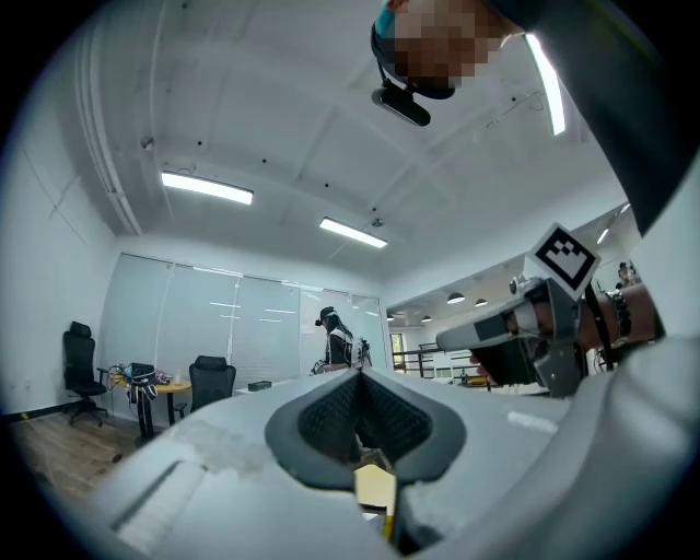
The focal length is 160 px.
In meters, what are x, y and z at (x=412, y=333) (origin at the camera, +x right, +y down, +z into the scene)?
(2.128, 1.774, 5.514)

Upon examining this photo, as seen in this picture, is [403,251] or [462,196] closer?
[462,196]

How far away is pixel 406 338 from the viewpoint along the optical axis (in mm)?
5525

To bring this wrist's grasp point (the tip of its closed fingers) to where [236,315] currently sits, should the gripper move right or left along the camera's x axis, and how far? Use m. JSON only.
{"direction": "left", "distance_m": 1.661}

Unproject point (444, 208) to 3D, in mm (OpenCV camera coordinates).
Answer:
(1822, -1489, 2861)

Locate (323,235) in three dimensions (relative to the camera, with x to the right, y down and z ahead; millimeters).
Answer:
(-628, -1008, 3385)

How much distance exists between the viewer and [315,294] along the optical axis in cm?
289.9

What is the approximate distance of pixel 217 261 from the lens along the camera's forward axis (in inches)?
82.33

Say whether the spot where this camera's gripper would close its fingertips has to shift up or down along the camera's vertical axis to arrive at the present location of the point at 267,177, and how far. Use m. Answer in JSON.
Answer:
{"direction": "up", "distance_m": 1.524}

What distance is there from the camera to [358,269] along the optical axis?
3688 mm

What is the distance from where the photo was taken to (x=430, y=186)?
2.44 meters

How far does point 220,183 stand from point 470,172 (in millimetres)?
3567

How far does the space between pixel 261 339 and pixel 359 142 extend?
3066 millimetres

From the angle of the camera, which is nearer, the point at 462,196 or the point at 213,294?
the point at 213,294

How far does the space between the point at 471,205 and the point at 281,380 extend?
4.27 metres

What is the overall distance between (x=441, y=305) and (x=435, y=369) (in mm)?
3229

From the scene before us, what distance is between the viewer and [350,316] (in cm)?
316.2

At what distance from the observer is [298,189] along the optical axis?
7.054 feet

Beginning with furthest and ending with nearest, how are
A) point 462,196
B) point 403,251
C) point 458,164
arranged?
point 403,251
point 462,196
point 458,164

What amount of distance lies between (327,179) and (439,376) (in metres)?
3.93

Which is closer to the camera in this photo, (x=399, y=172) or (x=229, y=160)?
(x=229, y=160)

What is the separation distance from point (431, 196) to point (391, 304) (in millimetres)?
2395

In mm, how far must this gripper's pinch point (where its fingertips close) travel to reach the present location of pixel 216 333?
2582

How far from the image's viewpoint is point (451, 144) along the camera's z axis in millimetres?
1754

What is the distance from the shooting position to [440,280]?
2.81m

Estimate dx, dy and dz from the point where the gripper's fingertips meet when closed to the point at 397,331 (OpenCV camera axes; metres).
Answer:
(1.534, 1.634, 5.333)

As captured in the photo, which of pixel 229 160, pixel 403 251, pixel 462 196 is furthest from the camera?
pixel 403 251
